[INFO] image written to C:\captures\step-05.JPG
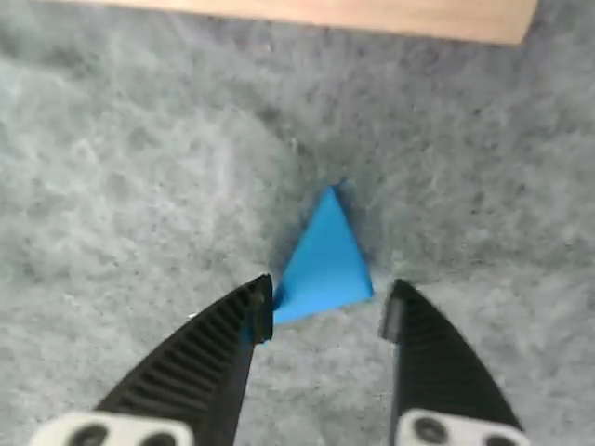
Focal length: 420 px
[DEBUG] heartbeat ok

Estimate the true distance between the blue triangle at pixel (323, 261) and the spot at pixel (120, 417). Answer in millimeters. 66 mm
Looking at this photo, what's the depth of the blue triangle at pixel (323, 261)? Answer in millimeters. 122 mm
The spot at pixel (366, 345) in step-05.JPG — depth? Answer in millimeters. 146 mm
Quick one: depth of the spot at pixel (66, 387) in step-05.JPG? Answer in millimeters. 164 mm
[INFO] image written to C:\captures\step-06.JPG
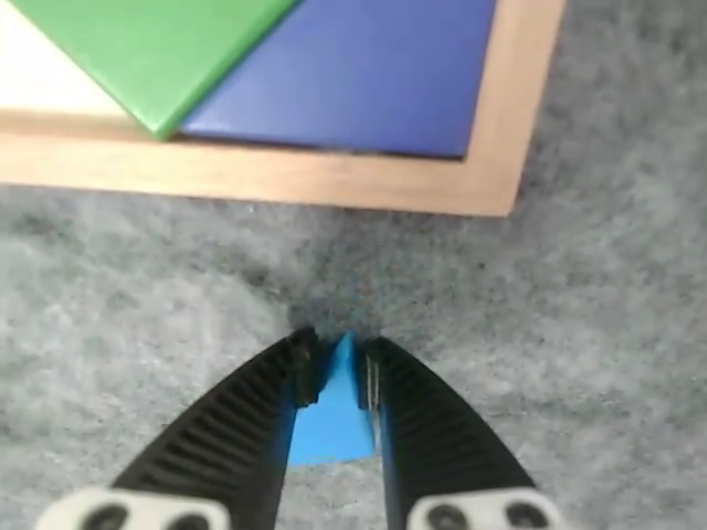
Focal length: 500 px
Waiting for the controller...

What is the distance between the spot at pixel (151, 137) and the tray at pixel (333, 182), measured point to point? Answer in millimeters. 34 mm
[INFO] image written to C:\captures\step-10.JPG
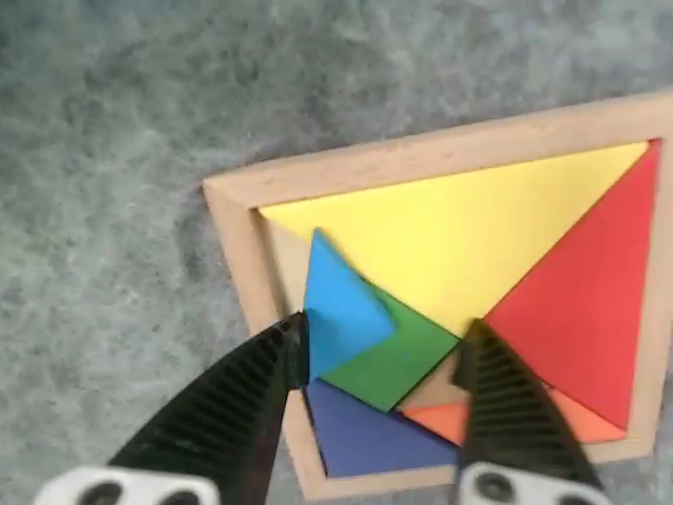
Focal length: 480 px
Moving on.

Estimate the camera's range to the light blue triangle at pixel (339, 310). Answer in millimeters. 142 mm
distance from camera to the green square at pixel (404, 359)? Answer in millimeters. 152 mm
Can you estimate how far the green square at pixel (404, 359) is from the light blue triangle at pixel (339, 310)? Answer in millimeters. 28 mm
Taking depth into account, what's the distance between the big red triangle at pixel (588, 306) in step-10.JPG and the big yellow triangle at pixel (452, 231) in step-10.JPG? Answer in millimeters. 51 mm
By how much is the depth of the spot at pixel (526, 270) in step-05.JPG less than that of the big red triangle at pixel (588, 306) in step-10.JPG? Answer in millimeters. 20 mm
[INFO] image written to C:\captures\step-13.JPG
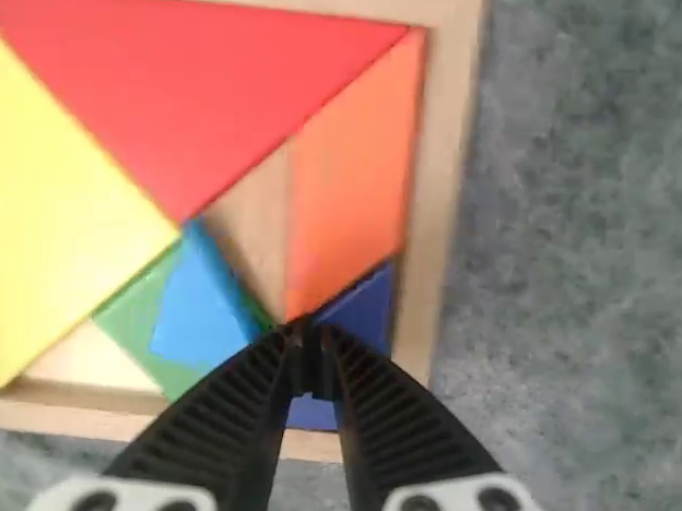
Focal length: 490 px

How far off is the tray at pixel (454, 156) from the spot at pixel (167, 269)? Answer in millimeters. 75 mm
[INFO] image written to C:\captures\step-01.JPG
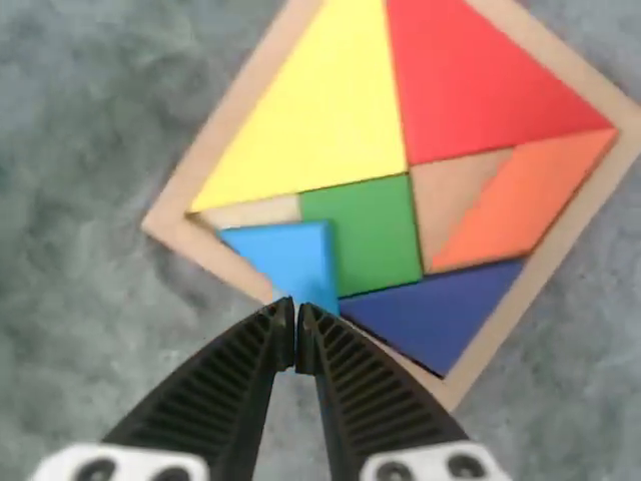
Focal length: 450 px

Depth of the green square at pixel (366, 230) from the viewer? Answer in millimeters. 154 mm
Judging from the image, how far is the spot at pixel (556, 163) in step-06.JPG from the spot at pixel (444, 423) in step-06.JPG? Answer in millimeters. 54 mm
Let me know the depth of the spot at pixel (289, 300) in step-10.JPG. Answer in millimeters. 147 mm
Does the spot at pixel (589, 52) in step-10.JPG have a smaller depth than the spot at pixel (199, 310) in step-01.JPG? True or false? True
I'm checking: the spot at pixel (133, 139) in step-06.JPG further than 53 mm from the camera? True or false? True
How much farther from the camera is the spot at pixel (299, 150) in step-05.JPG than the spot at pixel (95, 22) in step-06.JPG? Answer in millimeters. 29 mm
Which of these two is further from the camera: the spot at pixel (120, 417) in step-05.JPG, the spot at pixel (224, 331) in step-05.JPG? The spot at pixel (224, 331) in step-05.JPG
